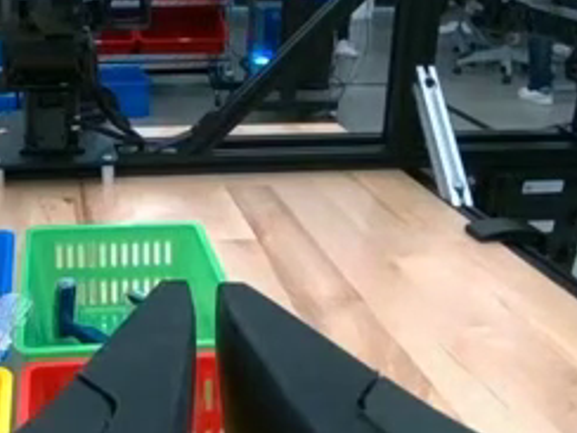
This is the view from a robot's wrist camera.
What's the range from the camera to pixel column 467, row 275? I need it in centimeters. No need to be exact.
About 60 cm.
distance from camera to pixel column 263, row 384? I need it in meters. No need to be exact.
The camera is 0.08 m from pixel column 263, row 384.
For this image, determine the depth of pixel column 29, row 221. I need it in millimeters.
Around 624 mm.
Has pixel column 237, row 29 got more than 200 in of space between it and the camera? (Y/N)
N
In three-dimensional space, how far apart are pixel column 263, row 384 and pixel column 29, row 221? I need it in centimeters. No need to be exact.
58 cm or so.
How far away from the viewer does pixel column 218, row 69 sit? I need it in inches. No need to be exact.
154 in or so.
